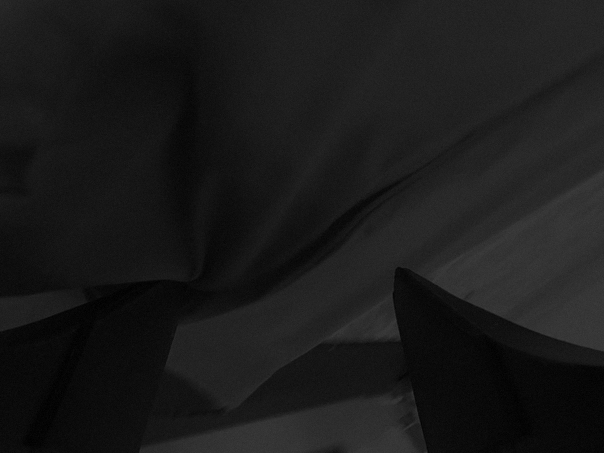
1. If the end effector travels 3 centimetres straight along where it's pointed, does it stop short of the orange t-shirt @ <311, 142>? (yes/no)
No.
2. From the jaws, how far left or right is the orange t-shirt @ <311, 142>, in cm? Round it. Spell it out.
One centimetre to the right.
